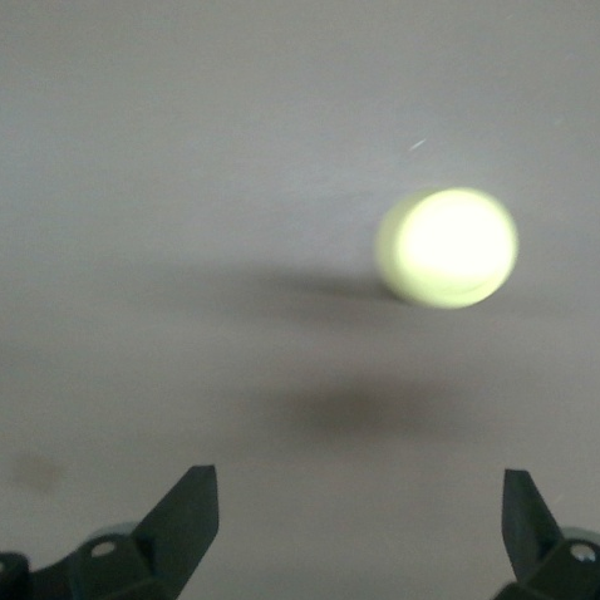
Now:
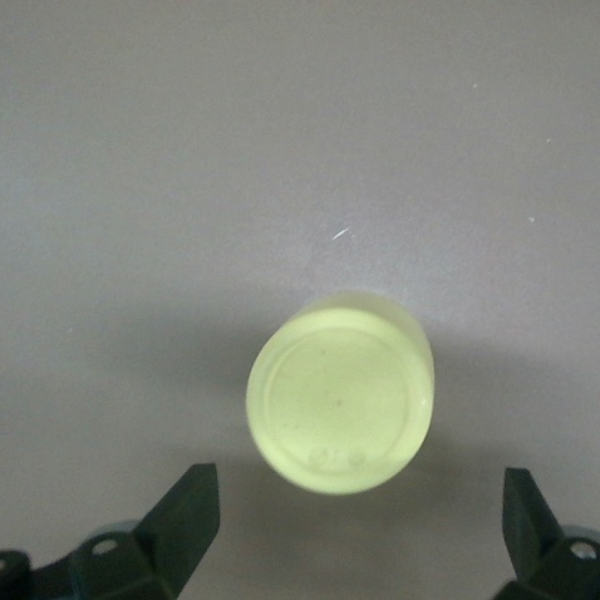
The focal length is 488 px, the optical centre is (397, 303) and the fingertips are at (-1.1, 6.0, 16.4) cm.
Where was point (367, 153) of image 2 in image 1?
[432, 78]
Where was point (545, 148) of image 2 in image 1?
[567, 62]
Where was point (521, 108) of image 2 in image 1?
[546, 30]
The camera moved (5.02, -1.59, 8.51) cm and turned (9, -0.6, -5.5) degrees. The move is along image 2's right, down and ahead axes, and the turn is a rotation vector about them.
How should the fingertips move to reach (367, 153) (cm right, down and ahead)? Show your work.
Match in image 1: (432, 78)
Lens distortion: small
Corrected for the turn = (432, 78) rotated by (-9, 0.6, 5.5) degrees = (452, 169)
Disparity in x = 452 - 367 = 85 px
Pixels from centre = 452 - 397 = 55 px
Depth = (focal length * move right - pixels from centre * move ahead) / disparity = (488 * 5.02 - 55 * 8.51) / 85 = (2449.76 - 468.05) / 85 = 1981.71 / 85 = 23.3 cm
Right of the camera = (x - centre x) * depth / focal length = (367 - 397) * 23.3 / 488 = -1.4 cm
Down from the camera = (y - centre y) * depth / focal length = (153 - 303) * 23.3 / 488 = -7.2 cm
Offset = (right, down, depth) - fingertips = (-1.4, -7.2, 23.3) - (-1.1, 6.0, 16.4) = (-0.3, -13.2, 6.9) cm
Between the fingers? no
